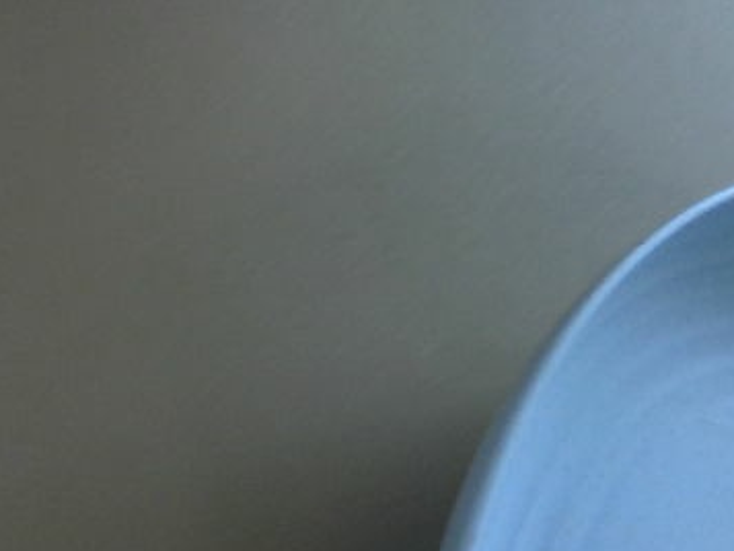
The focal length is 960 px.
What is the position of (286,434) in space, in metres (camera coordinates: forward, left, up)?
(0.197, 0.017, -0.033)

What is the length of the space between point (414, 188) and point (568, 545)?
0.270 feet

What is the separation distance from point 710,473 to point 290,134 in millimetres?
113

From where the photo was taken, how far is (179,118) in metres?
0.196

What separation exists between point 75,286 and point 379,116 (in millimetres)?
76

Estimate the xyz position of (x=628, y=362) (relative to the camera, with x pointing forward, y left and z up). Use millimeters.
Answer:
(187, -50, -17)

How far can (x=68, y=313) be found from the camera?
18.4 centimetres

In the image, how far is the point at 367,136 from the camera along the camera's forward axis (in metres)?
0.211

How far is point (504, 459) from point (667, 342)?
0.054 metres

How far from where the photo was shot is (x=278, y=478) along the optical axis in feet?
0.642

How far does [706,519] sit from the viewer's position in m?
0.198

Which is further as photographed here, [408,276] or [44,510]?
[408,276]

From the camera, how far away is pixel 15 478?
178 millimetres

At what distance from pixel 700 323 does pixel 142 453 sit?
114 millimetres

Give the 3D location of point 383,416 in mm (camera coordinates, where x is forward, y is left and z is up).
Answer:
(206, -3, -30)

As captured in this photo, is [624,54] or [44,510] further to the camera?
[624,54]

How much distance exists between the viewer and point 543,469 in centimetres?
17.7

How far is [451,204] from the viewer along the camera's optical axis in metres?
0.217

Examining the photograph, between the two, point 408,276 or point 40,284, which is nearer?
point 40,284

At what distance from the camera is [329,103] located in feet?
0.685

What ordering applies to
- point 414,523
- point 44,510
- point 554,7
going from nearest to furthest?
point 44,510
point 414,523
point 554,7

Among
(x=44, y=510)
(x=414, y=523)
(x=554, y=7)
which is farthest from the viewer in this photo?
(x=554, y=7)

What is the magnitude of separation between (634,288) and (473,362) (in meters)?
0.046
